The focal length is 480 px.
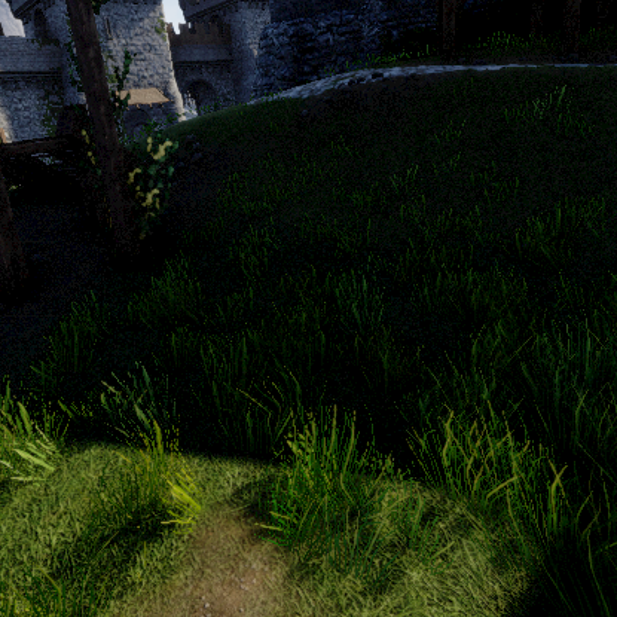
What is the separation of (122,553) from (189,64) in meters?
52.1

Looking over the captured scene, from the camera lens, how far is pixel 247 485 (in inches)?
140

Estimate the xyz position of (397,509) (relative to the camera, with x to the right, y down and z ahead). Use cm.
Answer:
(48, 112, 303)

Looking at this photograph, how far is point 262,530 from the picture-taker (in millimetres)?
3203

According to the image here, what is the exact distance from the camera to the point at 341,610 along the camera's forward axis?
2.75 metres

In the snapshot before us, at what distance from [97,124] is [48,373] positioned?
4353mm

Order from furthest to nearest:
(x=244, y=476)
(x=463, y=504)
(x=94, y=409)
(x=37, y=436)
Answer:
(x=94, y=409) → (x=37, y=436) → (x=244, y=476) → (x=463, y=504)

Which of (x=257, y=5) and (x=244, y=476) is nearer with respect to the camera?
(x=244, y=476)

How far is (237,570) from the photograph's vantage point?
2959mm

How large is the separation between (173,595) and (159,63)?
47.0m

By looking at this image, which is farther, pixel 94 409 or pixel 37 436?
pixel 94 409

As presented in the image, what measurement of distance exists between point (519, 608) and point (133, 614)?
1990 mm

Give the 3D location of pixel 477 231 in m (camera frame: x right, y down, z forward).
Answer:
(2.58, -1.28, 7.74)

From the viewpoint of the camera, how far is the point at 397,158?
385 inches

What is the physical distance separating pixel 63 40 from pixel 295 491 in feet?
145

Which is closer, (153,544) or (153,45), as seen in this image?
(153,544)

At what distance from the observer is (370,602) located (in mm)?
2783

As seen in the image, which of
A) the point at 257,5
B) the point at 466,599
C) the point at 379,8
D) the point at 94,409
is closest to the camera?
the point at 466,599

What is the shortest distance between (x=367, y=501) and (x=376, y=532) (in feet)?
0.87

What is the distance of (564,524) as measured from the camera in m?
2.90

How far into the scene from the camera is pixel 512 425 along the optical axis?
3994mm

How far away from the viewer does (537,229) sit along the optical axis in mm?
7158

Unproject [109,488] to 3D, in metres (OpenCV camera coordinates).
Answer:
(-1.50, 1.30, 3.57)
